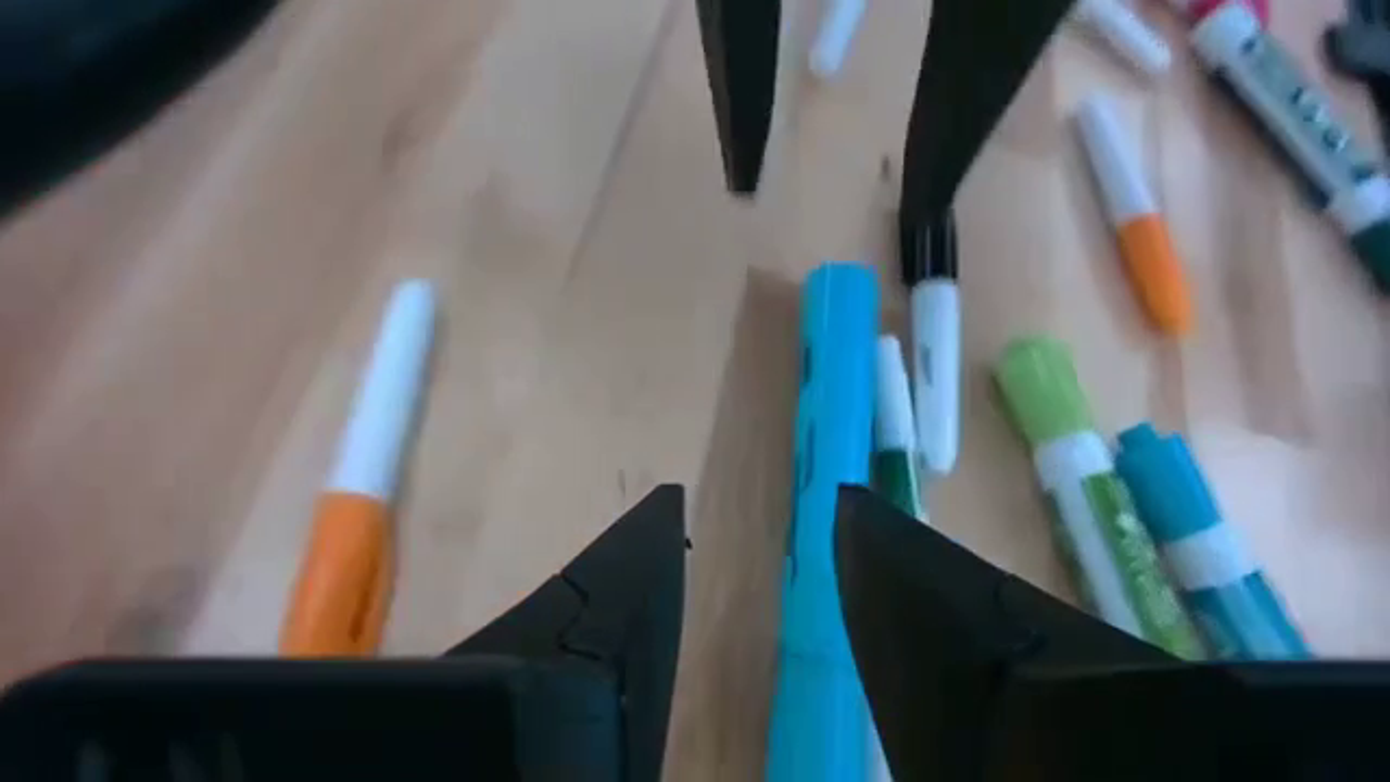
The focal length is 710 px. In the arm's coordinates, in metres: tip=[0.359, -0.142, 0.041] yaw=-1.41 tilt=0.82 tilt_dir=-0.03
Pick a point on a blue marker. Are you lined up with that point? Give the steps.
Blue marker: pixel (1228, 596)
Where the gripper would land if lowered vertically: (702, 585)
Gap right in the image ≈ 0.125 m
Gap up in the image ≈ -0.001 m
Image right, in the arm's axes = (cos(yaw), sin(yaw)) = (cos(-1.41), sin(-1.41)) = (0.160, -0.987)
Image up, in the arm's axes = (-sin(yaw), cos(yaw)) = (0.987, 0.160)
Move = gap right * image right + gap up * image up = 0.125 * (0.160, -0.987) + (-0.001) * (0.987, 0.160) = (0.019, -0.124) m
New position = tip + move = (0.359, -0.142) + (0.019, -0.124) = (0.378, -0.266) m
Length of the move = sqrt(0.019^2 + (-0.124)^2) = 0.125 m
Lined up (within 0.02 m)? 0.125 >= 0.02, so no
